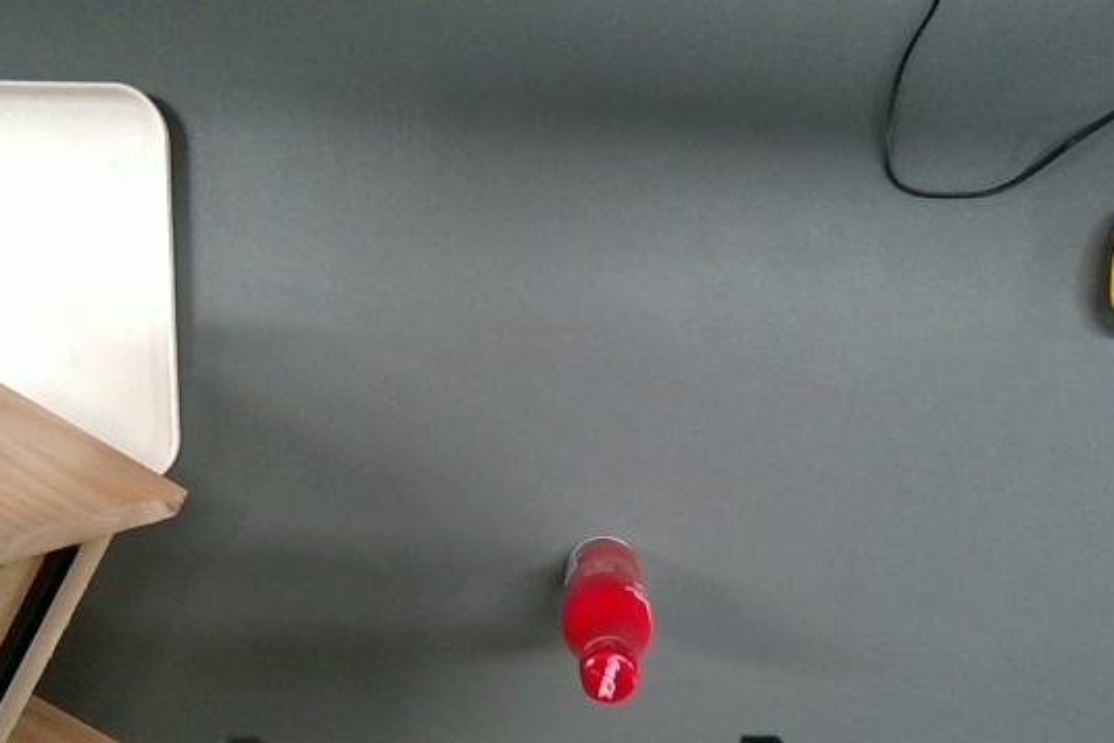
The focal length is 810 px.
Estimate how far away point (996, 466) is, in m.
0.55
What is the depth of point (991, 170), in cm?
51.8
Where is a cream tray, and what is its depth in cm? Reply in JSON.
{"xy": [13, 249], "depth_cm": 55.5}
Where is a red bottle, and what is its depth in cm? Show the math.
Position in the image: (608, 620)
Edges: (560, 619), (651, 619)
Size in pixels = 651 − 560 = 91 px
True size ≈ 5.1 cm
Distance from the camera = focal length × true size ÷ size in pixels = 810 × 5.1 ÷ 91 = 45.4 cm
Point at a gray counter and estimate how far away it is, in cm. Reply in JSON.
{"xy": [555, 289], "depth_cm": 54.2}
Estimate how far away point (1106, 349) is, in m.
0.53
